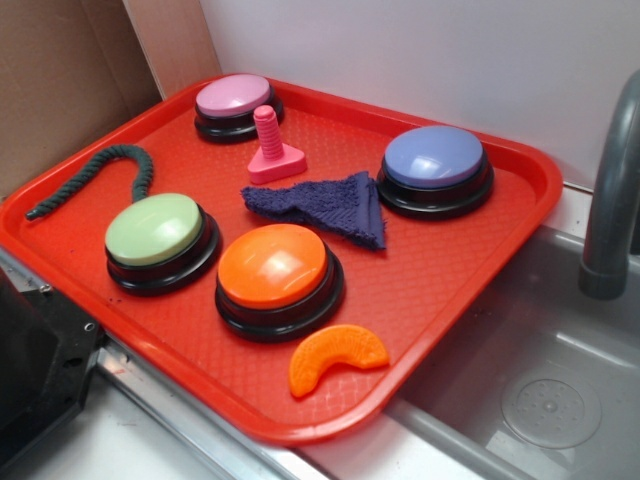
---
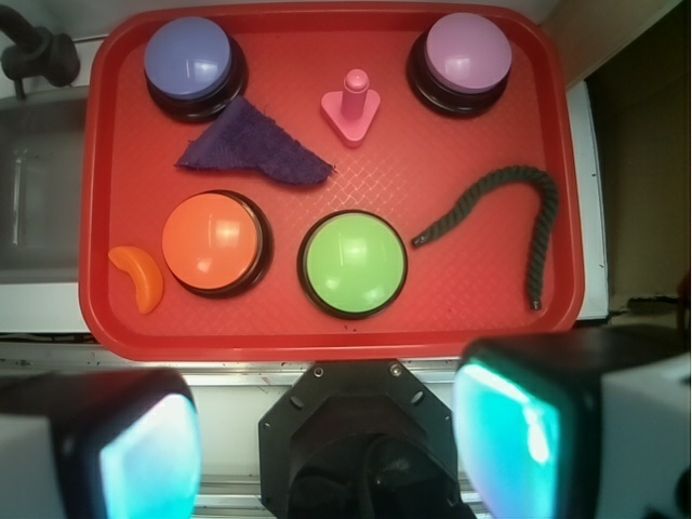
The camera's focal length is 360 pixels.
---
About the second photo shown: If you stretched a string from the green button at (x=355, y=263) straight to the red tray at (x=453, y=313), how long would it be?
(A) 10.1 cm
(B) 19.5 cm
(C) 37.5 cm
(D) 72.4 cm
(A)

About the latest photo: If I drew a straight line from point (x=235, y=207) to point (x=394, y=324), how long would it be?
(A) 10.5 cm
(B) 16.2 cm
(B)

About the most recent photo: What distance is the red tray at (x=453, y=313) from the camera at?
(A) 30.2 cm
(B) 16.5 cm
(A)

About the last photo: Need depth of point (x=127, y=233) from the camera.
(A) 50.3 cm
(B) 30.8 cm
(B)

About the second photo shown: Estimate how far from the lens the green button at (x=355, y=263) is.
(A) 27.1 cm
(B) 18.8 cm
(A)

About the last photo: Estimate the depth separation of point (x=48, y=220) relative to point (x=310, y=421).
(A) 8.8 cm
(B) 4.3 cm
(B)

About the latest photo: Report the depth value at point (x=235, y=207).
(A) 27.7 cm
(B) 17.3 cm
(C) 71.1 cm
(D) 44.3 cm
(A)

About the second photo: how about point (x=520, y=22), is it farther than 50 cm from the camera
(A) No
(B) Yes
(A)

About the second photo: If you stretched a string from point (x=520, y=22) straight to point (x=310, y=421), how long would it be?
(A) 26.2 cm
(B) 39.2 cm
(B)

